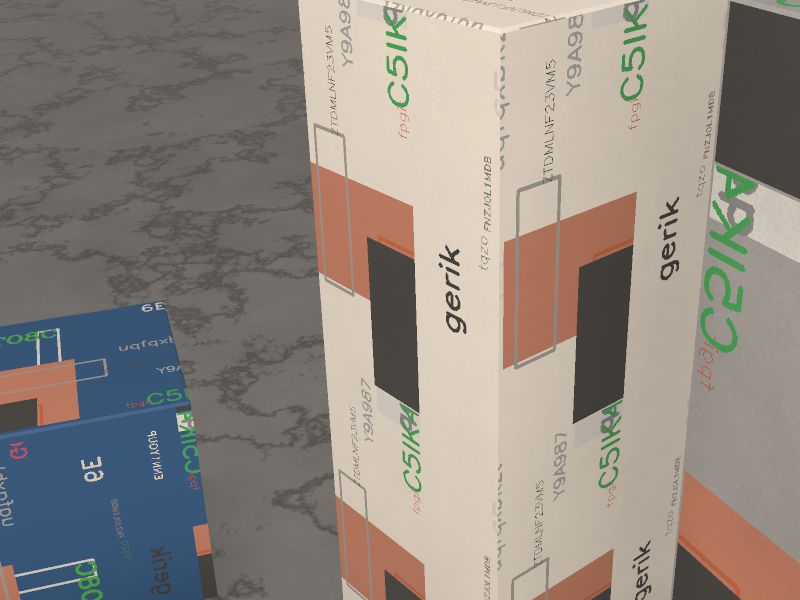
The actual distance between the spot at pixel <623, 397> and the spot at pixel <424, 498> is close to 57 mm.
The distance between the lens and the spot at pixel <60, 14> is 1194 mm.
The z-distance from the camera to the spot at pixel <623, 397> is 281 mm.
